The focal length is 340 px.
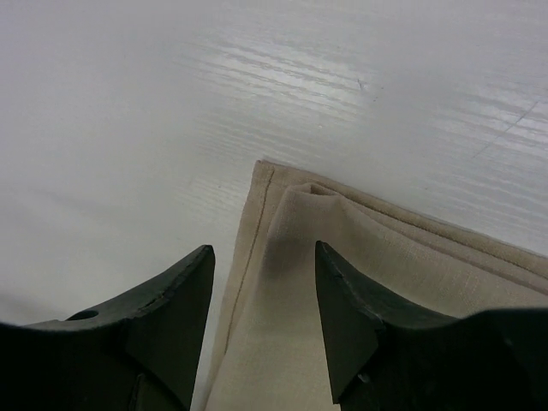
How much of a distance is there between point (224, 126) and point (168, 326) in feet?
0.39

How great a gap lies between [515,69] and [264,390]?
210 mm

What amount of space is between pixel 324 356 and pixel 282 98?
0.14 metres

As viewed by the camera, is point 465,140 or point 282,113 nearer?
point 465,140

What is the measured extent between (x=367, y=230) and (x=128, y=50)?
0.16 m

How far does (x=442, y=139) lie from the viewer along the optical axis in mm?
152

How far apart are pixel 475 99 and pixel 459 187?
0.04m

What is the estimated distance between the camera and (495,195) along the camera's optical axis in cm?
15.2

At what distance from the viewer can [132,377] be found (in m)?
0.07

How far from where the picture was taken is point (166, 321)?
0.283 feet

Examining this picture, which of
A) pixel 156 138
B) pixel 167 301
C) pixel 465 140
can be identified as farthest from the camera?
pixel 156 138

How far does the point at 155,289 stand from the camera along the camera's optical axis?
0.09 m

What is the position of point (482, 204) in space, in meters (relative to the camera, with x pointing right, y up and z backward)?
(0.095, 0.002, -0.155)

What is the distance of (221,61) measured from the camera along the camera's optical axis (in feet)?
0.56

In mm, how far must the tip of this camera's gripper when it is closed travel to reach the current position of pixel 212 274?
24

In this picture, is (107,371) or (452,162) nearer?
(107,371)

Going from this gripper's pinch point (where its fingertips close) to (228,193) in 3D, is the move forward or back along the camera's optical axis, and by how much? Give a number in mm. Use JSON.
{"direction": "forward", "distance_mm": 41}

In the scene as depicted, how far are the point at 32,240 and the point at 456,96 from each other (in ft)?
0.94

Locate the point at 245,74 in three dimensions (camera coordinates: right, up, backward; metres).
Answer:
(-0.015, 0.067, -0.169)

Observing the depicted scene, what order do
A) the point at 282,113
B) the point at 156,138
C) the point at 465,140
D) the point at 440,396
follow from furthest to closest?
1. the point at 156,138
2. the point at 282,113
3. the point at 465,140
4. the point at 440,396

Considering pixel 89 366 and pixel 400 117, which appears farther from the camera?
pixel 400 117

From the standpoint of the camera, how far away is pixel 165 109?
18.7 cm

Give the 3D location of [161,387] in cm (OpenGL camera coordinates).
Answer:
(-2.8, -4.4, -8.3)

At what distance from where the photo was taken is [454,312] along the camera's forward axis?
16.5cm

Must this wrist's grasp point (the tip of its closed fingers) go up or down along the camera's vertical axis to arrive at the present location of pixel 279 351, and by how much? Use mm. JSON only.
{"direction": "down", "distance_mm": 64}

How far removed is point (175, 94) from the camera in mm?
183

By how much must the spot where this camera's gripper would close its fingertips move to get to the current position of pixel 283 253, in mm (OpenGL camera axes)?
(9, -4, -26)
